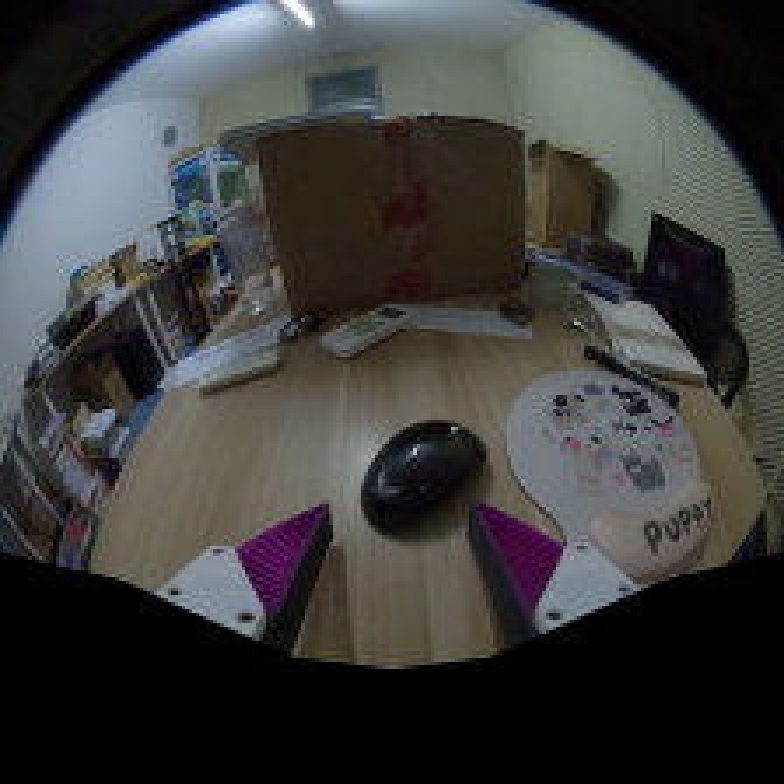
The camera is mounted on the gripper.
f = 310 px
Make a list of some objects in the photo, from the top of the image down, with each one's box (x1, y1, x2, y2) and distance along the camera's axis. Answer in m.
cardboard box: [256, 116, 525, 315], 0.394 m
cardboard box: [528, 140, 595, 248], 1.399 m
clear plastic container: [214, 203, 273, 315], 0.442 m
white remote control: [322, 304, 416, 357], 0.410 m
white paper sheet: [413, 308, 532, 340], 0.431 m
white paper sheet: [172, 315, 290, 388], 0.459 m
white remote control: [200, 346, 280, 396], 0.369 m
black marker pen: [584, 346, 679, 410], 0.309 m
black computer mouse: [360, 420, 486, 532], 0.205 m

